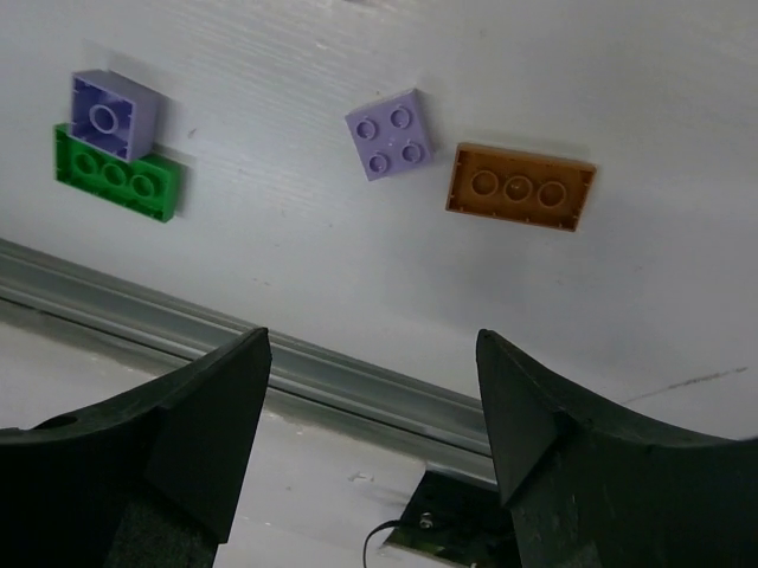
> If a scanner bar swept this photo starting at its right side, which would it pass over sooner, the green brick located at (143, 186) or the purple brick located at (387, 129)?
the purple brick
> If x runs from the photo's left edge rightward, is the purple brick located at (387, 129)'s x minus the green brick located at (143, 186)'s x positive?
yes
